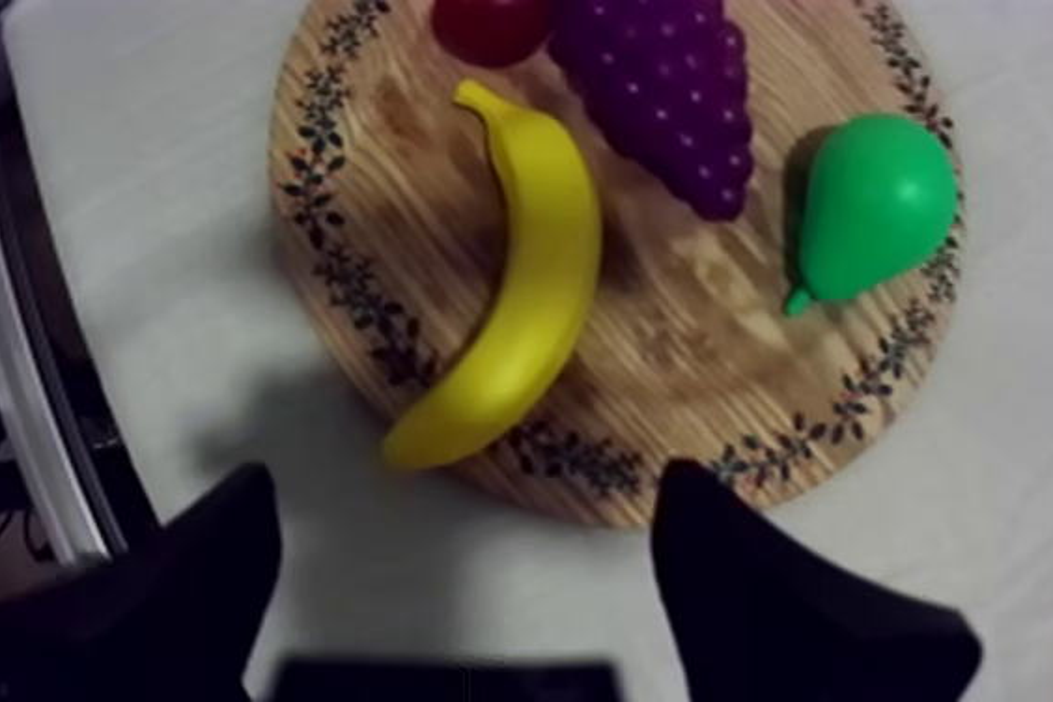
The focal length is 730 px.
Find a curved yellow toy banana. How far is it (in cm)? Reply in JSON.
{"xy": [490, 391], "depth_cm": 23.1}
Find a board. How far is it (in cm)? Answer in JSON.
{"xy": [738, 389], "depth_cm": 27.2}
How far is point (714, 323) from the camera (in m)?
0.276
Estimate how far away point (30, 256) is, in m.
0.273
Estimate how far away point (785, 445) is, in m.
0.267
